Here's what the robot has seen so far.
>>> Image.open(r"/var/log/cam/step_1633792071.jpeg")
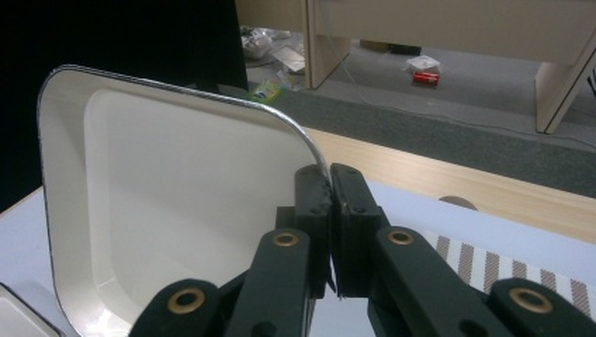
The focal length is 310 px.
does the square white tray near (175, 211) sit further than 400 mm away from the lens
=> No
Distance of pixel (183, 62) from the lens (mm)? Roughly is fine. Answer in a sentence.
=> It's about 1514 mm away.
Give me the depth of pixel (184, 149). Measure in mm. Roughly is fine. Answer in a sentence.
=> I'd estimate 157 mm.
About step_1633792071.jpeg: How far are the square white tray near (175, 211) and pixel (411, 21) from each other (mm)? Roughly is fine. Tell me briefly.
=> Approximately 1497 mm.
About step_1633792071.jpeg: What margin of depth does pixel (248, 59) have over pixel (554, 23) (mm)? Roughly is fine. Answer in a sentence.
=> Pixel (248, 59) is farther by 1095 mm.
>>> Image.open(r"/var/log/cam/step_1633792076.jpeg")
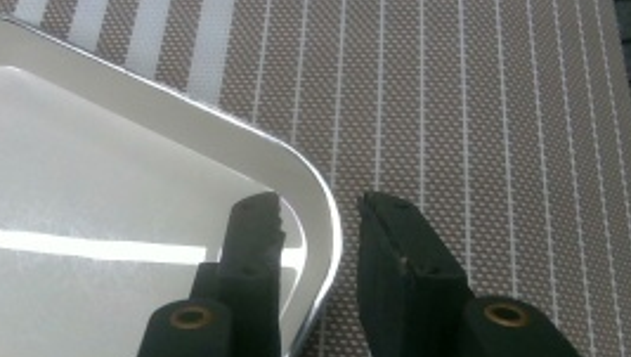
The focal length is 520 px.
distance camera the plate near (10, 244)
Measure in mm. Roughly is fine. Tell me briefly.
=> Approximately 144 mm.
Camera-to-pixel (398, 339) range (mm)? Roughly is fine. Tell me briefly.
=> 75 mm, roughly.
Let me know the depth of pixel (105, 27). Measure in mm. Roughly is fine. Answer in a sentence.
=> The camera is 174 mm from pixel (105, 27).
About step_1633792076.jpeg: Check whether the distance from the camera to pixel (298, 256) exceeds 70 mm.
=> Yes
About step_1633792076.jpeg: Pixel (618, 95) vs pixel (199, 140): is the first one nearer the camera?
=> No
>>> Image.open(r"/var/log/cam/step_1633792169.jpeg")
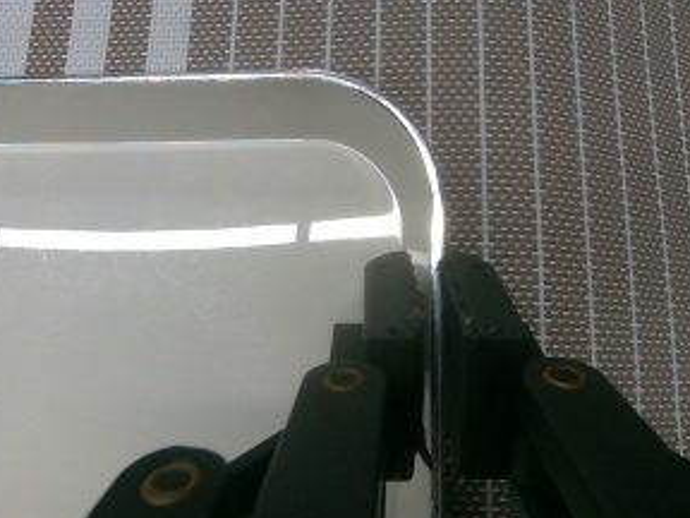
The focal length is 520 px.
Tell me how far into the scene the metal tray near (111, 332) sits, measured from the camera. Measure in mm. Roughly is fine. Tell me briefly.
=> Depth: 110 mm.
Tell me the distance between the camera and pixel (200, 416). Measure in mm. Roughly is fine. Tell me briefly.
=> Close to 103 mm.
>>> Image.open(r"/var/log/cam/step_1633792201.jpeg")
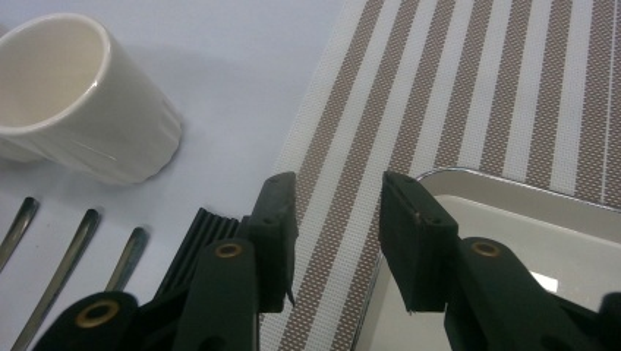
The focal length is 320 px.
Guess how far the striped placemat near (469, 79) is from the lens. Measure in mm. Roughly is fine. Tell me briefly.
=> Approximately 185 mm.
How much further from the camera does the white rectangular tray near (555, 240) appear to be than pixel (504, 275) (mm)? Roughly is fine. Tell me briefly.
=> 90 mm behind.
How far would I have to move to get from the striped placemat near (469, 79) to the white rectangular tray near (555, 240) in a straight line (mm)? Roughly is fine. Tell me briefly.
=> Around 97 mm, point to point.
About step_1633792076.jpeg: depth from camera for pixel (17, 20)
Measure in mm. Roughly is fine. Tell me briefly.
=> 165 mm or so.
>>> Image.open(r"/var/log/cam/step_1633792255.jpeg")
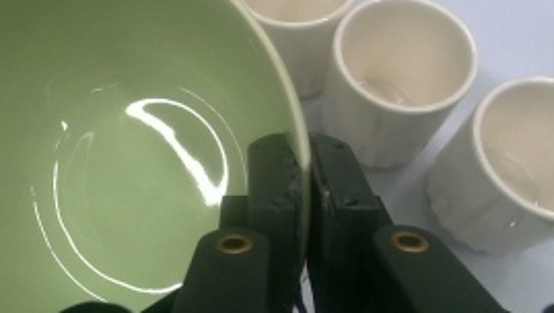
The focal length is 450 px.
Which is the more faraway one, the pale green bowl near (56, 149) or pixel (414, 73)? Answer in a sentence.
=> Pixel (414, 73) is further.
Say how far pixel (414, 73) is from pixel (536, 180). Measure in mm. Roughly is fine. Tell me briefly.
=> About 83 mm apart.
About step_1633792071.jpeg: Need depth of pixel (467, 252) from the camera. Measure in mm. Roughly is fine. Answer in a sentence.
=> I'd say 301 mm.
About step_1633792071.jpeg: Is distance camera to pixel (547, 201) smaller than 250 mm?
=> No
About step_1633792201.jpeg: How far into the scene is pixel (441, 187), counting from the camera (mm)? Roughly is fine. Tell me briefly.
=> Depth: 164 mm.
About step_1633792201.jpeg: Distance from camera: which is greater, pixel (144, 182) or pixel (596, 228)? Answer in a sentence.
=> It would be pixel (144, 182).
